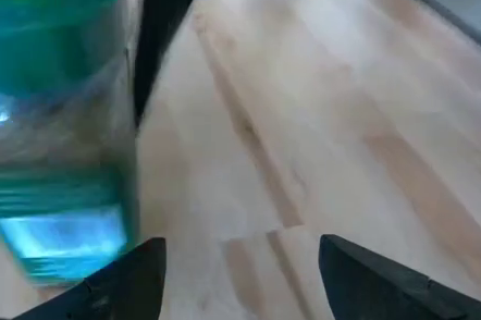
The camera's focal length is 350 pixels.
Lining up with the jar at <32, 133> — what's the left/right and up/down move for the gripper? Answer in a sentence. I'd say 0.048 metres left and 0.041 metres up.
